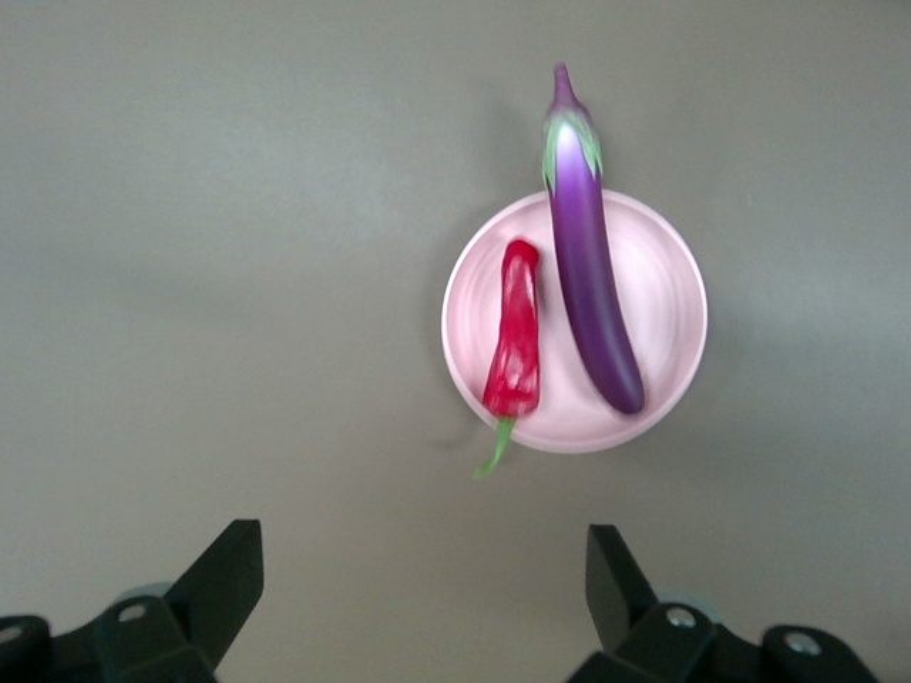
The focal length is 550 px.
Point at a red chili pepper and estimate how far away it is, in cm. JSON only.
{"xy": [514, 380], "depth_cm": 41.5}
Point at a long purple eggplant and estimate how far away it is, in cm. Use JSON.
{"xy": [574, 164], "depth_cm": 35.2}
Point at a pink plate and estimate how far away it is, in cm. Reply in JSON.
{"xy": [656, 271], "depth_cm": 41.4}
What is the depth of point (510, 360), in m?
0.413
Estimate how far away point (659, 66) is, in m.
0.403
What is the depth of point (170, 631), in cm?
9.7
